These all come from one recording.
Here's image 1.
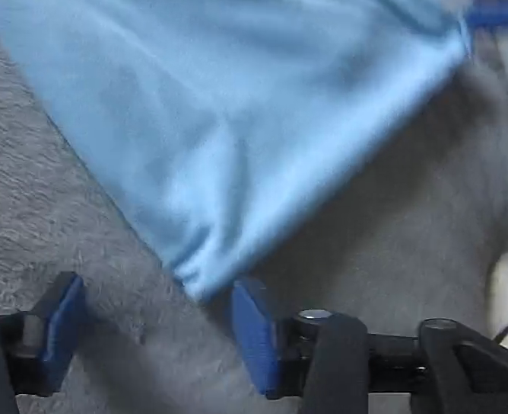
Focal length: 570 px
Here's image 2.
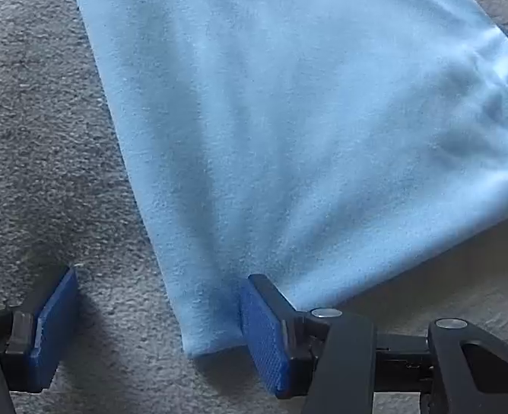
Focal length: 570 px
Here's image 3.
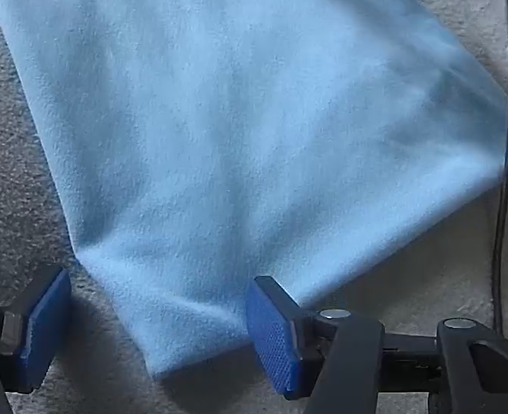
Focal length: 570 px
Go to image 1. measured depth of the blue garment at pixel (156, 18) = 0.217 metres.
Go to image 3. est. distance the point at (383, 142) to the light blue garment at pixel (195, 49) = 0.085 metres.
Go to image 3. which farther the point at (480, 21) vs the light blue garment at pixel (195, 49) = The point at (480, 21).
